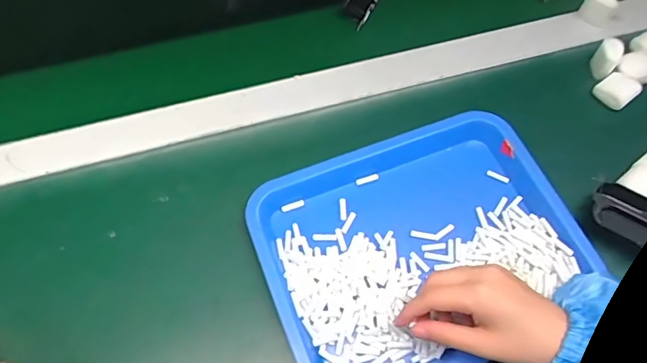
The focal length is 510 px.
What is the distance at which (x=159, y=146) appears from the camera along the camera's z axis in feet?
1.816

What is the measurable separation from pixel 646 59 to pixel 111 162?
616mm

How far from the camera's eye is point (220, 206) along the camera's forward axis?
0.532m

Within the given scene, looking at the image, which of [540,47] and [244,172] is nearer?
[244,172]

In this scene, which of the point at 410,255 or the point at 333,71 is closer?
the point at 410,255

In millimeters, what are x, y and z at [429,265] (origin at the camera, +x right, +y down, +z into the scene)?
(101, 80, 486)

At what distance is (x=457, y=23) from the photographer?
64.7cm

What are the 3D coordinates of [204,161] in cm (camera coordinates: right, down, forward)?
(-12.6, -2.1, 53.9)

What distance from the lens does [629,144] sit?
562 mm

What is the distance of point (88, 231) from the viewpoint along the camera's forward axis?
510 mm

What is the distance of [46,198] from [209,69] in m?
0.259

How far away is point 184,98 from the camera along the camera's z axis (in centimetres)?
68.7

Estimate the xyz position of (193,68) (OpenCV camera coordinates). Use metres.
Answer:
(-0.170, -0.148, 0.666)

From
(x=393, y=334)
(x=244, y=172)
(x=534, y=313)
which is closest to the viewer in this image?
(x=534, y=313)

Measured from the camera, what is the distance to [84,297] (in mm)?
485

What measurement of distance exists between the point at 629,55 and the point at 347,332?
18.04 inches

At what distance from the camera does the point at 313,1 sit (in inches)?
37.64

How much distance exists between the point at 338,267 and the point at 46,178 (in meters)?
0.314

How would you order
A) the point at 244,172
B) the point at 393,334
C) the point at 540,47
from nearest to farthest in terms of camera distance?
the point at 393,334 < the point at 244,172 < the point at 540,47

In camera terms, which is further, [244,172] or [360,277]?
[244,172]

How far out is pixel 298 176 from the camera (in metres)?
0.507

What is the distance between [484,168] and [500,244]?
3.40 inches
